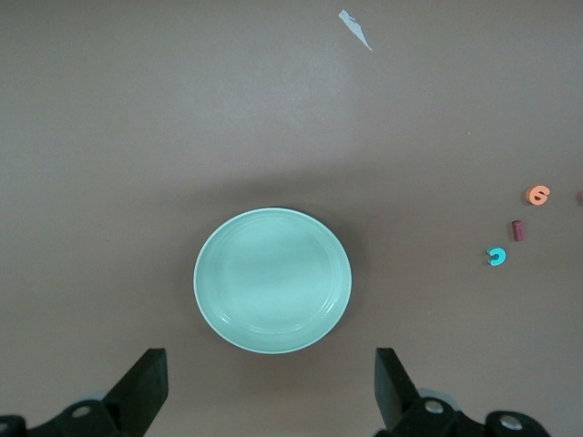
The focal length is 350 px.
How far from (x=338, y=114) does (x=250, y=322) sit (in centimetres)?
29.0

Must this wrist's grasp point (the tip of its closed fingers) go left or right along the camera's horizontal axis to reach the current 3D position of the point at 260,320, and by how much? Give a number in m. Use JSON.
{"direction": "left", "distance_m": 0.034}

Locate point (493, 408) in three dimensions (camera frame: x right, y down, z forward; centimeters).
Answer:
(30.1, 28.2, 53.0)

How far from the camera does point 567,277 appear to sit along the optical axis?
0.484 meters

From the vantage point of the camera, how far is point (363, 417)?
0.524 meters

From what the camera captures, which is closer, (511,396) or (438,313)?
(438,313)

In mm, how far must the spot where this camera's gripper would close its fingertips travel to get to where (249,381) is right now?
379

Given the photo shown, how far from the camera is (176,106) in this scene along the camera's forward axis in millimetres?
411

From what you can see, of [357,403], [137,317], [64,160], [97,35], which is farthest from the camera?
[357,403]

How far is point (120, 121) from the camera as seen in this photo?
0.412m

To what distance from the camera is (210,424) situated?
1.691 ft

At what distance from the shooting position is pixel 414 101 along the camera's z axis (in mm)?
421

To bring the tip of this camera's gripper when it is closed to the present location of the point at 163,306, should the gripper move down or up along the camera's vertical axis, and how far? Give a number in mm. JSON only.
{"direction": "down", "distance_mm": 50}

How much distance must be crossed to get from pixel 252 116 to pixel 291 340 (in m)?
0.290

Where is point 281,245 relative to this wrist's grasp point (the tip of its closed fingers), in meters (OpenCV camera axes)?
(-0.007, -0.033, 0.287)

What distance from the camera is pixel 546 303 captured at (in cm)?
49.3

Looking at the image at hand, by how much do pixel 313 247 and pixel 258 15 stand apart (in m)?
0.278

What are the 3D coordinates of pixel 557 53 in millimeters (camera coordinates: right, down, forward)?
(312, -200, 415)

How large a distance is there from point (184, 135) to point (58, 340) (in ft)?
1.081

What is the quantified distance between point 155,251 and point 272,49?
28.5 centimetres

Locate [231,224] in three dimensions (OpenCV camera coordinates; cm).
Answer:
(-7.6, 0.2, 42.9)

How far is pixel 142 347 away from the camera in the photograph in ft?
1.579

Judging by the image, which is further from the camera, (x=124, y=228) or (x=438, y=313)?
(x=438, y=313)

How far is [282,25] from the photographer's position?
39.6 centimetres

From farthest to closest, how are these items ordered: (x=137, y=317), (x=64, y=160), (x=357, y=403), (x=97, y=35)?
(x=357, y=403) > (x=137, y=317) > (x=64, y=160) > (x=97, y=35)

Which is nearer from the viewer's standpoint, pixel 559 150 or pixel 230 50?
pixel 230 50

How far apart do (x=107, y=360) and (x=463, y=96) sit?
578 millimetres
